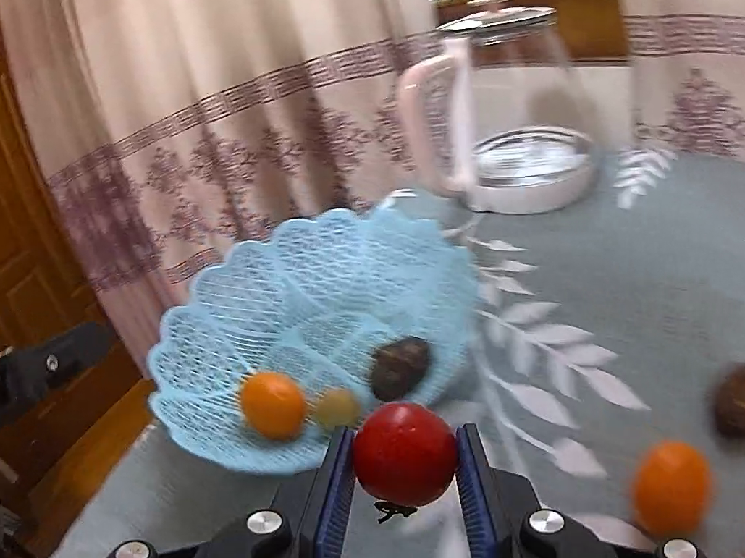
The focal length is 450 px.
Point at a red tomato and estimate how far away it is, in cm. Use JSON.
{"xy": [402, 449], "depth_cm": 10.7}
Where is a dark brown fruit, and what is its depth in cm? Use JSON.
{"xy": [402, 360], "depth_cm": 25.2}
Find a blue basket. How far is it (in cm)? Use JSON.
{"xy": [306, 302], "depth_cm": 34.7}
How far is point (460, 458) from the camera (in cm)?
11.1
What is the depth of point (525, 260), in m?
0.34
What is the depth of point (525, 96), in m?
0.54
